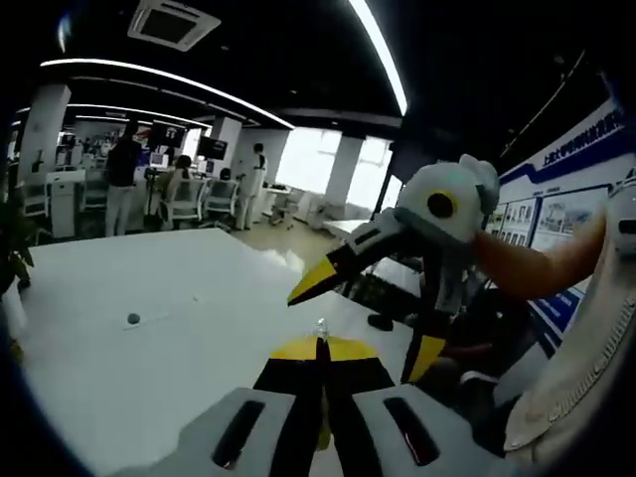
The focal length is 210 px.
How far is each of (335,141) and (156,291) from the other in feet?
17.729

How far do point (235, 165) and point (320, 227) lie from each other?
3756 millimetres

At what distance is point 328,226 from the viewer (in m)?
2.416

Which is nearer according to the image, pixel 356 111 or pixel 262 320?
pixel 262 320

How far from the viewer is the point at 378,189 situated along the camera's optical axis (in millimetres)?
4752

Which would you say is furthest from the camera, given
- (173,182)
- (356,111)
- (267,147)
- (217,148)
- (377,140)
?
(267,147)

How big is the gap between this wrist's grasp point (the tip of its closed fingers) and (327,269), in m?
0.054

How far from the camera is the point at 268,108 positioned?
4.537 metres

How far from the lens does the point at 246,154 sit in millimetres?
6123

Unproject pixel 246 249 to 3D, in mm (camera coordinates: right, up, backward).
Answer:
(-382, -58, -1021)

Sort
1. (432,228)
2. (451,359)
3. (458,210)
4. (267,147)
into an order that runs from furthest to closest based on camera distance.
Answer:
1. (267,147)
2. (451,359)
3. (432,228)
4. (458,210)

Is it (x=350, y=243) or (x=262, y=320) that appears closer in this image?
(x=350, y=243)

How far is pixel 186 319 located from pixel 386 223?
542mm

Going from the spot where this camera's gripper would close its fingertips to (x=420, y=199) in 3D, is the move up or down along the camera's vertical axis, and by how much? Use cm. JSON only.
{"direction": "up", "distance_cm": 8.2}

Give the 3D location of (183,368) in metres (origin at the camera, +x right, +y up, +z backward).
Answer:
(-0.290, -0.271, -0.304)

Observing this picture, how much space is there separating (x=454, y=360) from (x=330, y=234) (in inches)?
182.04

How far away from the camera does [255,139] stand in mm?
5996

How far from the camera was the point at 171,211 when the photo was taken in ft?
6.754

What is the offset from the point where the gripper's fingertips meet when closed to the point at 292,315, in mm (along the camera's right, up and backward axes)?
(-91, -193, -507)

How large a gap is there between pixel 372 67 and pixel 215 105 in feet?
15.066

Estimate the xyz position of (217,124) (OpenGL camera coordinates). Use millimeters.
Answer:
(-3399, 3678, -5465)

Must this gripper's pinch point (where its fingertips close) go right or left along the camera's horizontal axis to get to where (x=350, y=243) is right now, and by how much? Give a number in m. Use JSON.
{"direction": "right", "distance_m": 0.027}

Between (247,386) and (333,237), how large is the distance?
4.872 meters

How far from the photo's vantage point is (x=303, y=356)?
82 millimetres

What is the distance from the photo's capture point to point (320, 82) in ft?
9.724

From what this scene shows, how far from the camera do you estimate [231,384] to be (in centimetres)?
32.3

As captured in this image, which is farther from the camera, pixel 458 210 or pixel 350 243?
pixel 350 243
